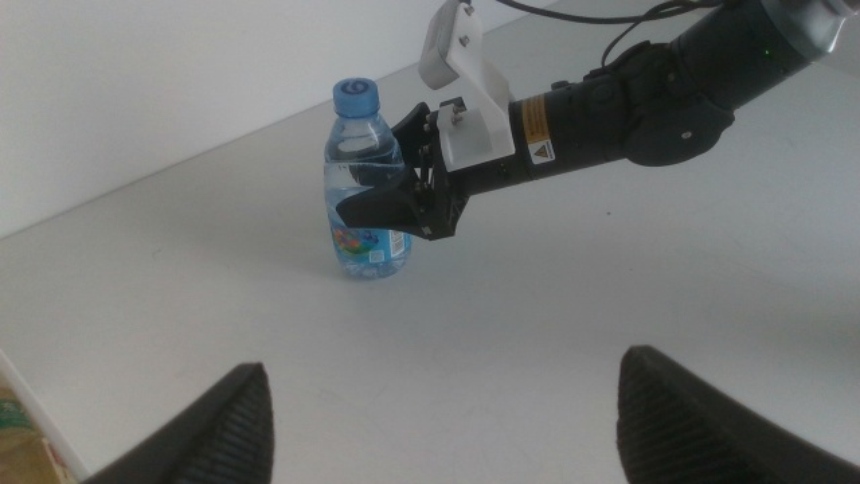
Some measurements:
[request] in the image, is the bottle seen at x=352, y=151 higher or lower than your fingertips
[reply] Higher
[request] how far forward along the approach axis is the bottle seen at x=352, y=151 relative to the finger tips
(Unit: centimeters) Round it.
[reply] Approx. 32 centimeters
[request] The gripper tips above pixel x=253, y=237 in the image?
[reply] No
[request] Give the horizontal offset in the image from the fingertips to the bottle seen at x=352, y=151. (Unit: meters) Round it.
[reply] Left 0.06 meters
